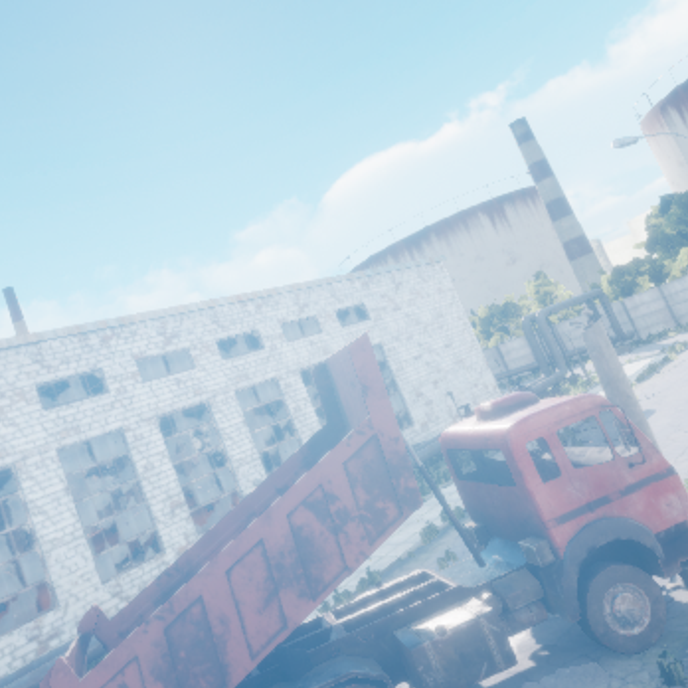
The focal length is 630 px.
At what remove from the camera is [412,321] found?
135 feet

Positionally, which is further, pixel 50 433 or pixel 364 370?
pixel 50 433

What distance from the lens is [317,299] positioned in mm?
35338

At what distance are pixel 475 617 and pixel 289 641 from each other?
3324 millimetres

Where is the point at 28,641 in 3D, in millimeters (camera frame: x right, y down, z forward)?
(-10252, 9706, 19240)

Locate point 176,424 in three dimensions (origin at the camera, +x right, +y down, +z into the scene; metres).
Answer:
(-12.71, 6.10, 46.11)

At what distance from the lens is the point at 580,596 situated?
10.2 metres

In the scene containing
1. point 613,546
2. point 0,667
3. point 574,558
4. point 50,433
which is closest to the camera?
point 574,558

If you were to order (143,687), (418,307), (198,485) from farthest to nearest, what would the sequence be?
(198,485) > (418,307) > (143,687)

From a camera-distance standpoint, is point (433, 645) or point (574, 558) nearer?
point (433, 645)

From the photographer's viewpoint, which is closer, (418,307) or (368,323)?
(368,323)

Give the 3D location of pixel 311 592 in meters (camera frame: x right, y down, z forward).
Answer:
(-0.52, 3.52, 9.04)

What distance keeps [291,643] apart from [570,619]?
4.18 m

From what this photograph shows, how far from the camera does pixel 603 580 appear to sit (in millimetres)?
10234

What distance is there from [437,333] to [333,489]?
34.2 meters

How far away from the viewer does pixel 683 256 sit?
178 ft

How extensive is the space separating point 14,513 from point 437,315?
29.9 m

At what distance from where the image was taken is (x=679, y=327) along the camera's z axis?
177 ft

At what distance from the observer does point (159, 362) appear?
3805 cm

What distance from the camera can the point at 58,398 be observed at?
124ft

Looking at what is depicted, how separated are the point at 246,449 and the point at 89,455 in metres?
17.6

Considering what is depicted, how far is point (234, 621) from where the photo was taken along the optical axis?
869 centimetres

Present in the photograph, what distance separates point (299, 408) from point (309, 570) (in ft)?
73.9
